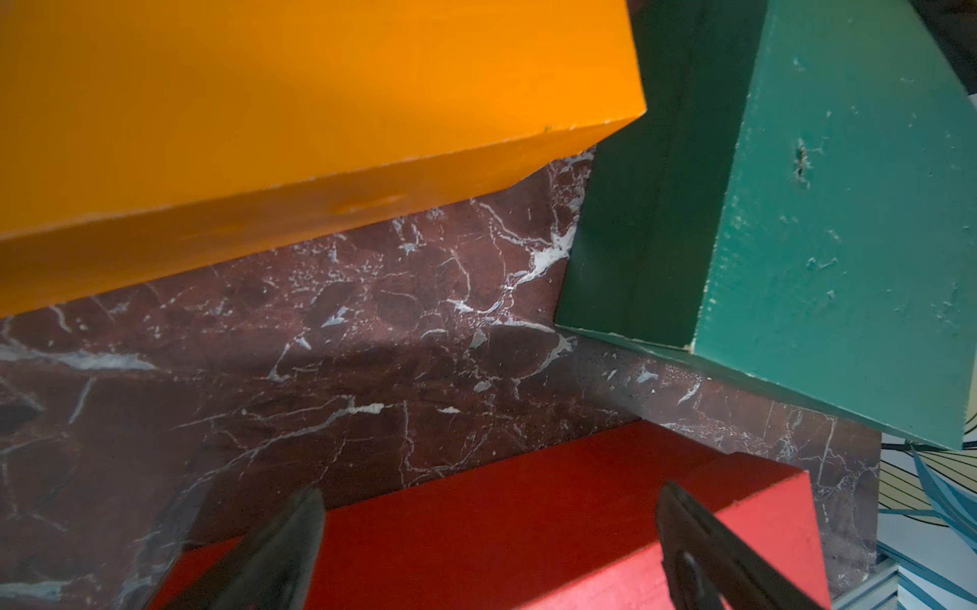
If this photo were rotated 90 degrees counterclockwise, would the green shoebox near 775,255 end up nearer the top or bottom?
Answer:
top
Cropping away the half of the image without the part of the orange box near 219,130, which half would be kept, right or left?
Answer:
left
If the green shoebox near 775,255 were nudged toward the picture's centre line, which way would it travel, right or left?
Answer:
left
